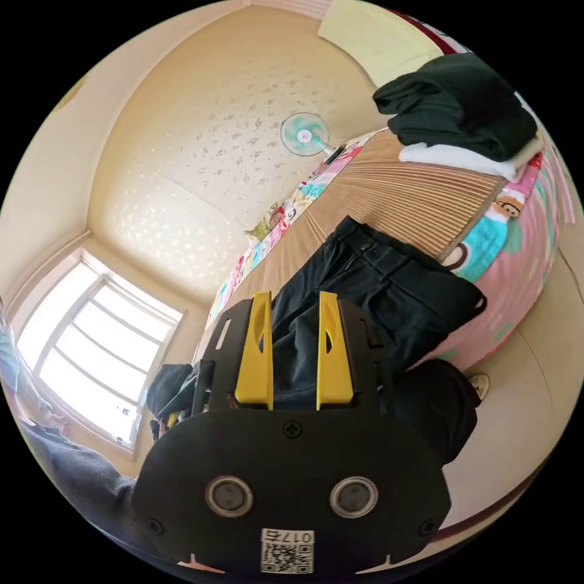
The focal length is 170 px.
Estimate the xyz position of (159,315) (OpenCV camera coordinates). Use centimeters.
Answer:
(-165.5, 20.6, 177.3)

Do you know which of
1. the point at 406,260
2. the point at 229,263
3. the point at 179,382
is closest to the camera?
the point at 406,260

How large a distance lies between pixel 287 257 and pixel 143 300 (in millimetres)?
2165

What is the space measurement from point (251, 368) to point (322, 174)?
128.3 cm

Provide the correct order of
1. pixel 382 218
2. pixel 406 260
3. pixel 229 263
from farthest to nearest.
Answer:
pixel 229 263
pixel 382 218
pixel 406 260

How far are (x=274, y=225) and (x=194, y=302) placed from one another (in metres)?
1.517

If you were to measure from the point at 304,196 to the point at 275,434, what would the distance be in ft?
4.037

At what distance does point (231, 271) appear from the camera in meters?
1.866

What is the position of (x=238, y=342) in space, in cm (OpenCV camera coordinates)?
(-2.6, 2.1, 8.1)

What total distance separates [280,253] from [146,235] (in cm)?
186.4

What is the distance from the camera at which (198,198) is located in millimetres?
1335

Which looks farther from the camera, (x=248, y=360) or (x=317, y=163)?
(x=317, y=163)

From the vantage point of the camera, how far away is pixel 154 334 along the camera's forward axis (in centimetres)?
163.0

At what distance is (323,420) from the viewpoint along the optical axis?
0.152ft

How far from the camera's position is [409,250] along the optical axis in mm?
202

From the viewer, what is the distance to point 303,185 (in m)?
1.239

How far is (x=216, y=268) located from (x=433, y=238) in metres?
1.977

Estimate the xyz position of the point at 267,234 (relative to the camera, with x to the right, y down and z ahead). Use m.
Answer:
(-0.189, -0.532, 1.341)

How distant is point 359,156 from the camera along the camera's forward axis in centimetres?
59.0

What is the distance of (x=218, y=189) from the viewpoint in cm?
131.0

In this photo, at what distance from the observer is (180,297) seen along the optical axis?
1.961 meters

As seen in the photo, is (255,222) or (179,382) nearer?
(179,382)

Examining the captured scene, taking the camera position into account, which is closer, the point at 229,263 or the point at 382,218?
the point at 382,218
